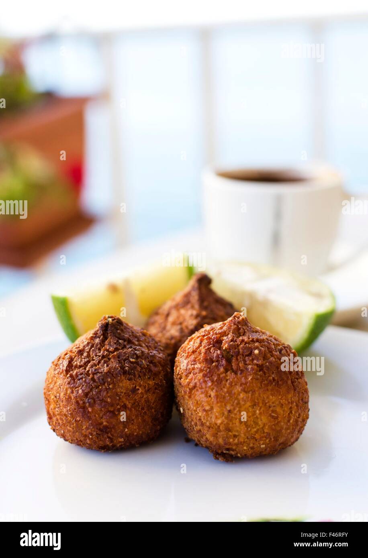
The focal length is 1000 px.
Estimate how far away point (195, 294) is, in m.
0.379
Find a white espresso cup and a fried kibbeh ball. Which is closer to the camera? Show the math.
White espresso cup: pixel (272, 215), depth ≈ 47.4 cm
Fried kibbeh ball: pixel (239, 391), depth ≈ 33.0 cm
Compare the depths: 33.0 < 47.4
Closer to the camera: fried kibbeh ball
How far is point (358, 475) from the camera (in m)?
0.326
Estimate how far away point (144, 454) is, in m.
0.341
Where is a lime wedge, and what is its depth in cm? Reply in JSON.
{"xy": [119, 297], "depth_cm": 41.1}
